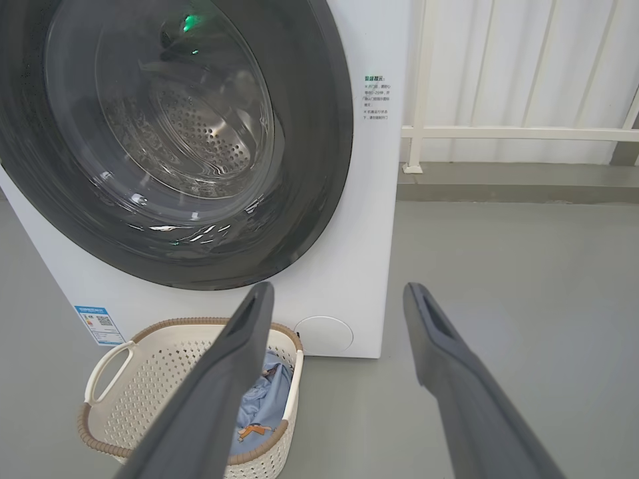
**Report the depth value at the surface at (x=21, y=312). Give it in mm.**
783

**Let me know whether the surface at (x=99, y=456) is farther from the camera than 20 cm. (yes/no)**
yes

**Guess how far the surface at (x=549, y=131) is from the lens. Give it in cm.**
110.0

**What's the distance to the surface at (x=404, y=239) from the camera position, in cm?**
96.5

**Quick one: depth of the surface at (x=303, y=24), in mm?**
292

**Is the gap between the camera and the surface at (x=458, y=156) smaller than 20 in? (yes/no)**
no

